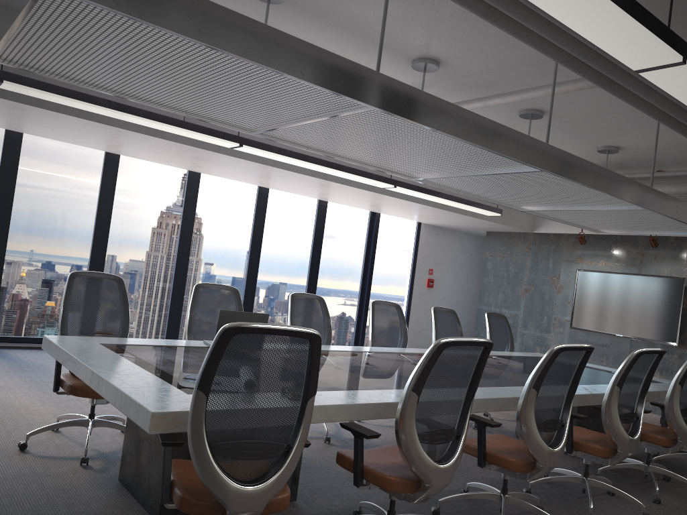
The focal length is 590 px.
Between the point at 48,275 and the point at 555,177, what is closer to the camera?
the point at 555,177

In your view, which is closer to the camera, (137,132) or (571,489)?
(571,489)

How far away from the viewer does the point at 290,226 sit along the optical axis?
9.55 m

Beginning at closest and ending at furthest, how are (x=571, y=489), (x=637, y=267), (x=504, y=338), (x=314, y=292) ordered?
1. (x=571, y=489)
2. (x=504, y=338)
3. (x=637, y=267)
4. (x=314, y=292)

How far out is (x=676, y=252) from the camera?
8.44m

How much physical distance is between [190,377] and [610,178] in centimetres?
364

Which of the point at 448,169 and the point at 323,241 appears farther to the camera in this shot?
the point at 323,241

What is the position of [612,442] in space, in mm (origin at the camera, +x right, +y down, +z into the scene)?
(1794, 1238, 3972)

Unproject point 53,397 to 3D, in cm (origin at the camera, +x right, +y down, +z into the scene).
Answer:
(-252, 122, 517)

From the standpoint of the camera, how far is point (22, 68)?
3.35 metres

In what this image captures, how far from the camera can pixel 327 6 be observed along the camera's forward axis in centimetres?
444

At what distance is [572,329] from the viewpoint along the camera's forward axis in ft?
31.3

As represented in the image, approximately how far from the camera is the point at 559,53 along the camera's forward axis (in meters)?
3.46

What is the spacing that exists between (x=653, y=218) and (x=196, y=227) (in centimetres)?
583

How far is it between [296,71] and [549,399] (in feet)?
7.71

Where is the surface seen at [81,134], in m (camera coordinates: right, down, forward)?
(-2.88, -1.35, 6.53)

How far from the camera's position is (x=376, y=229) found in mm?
10580

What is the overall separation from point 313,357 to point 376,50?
365cm

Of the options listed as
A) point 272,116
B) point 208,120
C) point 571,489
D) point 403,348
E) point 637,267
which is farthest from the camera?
point 637,267

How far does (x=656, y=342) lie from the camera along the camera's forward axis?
27.5ft

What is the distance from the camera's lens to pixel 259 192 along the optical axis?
9144 mm

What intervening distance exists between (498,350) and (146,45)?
5.59 meters

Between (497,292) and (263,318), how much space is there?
288 inches
